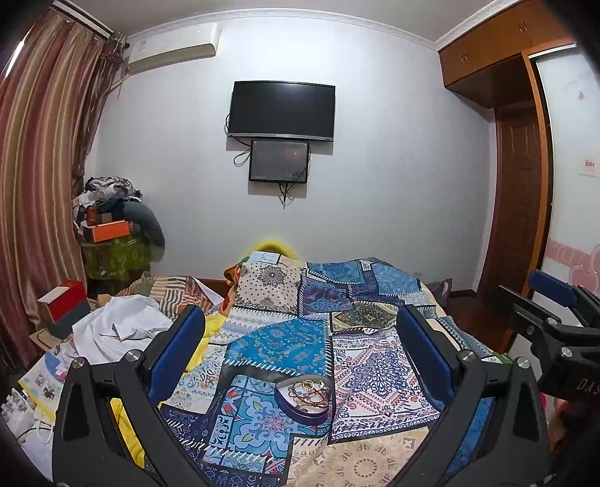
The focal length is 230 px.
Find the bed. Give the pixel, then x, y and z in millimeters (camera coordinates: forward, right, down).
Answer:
[375, 359], at (408, 151, 240)

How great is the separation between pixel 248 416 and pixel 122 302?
78.3 cm

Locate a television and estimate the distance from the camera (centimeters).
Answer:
(281, 109), 140.7 centimeters

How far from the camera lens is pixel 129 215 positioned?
1.250 metres

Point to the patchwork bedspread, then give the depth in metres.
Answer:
(277, 341), 0.498 metres

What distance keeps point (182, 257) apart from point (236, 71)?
5.026ft

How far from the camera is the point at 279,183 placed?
1.596m

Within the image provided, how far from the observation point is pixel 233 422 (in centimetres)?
27.8

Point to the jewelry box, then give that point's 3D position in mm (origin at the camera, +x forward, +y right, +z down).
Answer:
(304,398), at (325, 6, 267)

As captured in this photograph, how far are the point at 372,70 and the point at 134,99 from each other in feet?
6.621

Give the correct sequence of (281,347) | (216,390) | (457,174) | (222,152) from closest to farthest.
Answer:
(216,390), (281,347), (222,152), (457,174)

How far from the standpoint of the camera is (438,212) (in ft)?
5.665

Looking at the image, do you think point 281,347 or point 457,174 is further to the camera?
point 457,174

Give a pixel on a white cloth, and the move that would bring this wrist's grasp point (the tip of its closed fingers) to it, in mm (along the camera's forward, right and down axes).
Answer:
(120, 330), offset (431, -616, 268)

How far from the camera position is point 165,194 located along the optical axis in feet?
5.057

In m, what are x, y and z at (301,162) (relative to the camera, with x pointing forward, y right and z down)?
(1.500, 0.002, -0.535)

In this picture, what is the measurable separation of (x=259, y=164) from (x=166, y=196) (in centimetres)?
77.9

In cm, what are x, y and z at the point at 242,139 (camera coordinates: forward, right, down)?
(150.1, -41.9, -73.2)

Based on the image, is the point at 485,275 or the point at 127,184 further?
the point at 485,275

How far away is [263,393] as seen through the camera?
1.157ft

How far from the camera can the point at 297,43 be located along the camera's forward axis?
1.325 m

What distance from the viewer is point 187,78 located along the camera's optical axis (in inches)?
52.38

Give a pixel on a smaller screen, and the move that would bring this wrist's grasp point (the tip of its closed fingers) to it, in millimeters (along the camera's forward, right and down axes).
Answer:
[279,161], offset (1358, -142, -573)
